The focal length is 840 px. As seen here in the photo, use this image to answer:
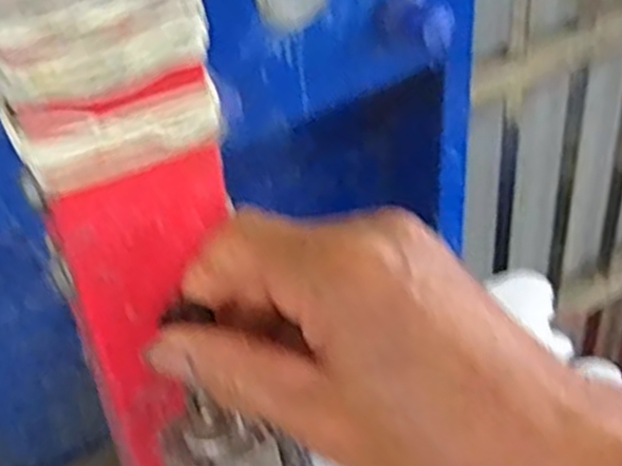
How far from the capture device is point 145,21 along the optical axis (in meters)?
0.238

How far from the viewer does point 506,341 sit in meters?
0.244

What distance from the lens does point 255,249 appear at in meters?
0.250

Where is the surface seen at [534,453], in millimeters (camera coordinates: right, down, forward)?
(60, 60, 228)

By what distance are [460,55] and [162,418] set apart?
39.4 cm

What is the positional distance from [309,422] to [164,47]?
0.389 feet

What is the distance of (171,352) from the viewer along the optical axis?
0.262 meters

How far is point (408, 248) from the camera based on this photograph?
247mm

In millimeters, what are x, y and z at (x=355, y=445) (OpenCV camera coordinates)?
(12, 61, 240)

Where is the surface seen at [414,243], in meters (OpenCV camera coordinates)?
(0.031, 0.003, 0.252)

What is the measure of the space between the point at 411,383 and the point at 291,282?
4.4 cm

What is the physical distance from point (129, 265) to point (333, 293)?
0.079 metres

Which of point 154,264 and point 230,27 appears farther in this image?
point 230,27

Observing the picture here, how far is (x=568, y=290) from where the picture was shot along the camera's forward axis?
118.1cm

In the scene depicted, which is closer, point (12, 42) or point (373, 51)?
point (12, 42)

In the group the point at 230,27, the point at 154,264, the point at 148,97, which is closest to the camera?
the point at 148,97

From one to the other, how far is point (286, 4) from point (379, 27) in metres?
0.074

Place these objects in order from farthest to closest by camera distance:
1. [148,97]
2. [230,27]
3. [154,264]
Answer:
[230,27]
[154,264]
[148,97]

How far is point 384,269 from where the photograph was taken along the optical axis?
0.233 m

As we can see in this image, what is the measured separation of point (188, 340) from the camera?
0.853 feet

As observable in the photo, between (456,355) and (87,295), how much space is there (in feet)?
0.405

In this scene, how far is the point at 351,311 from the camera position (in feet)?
0.766
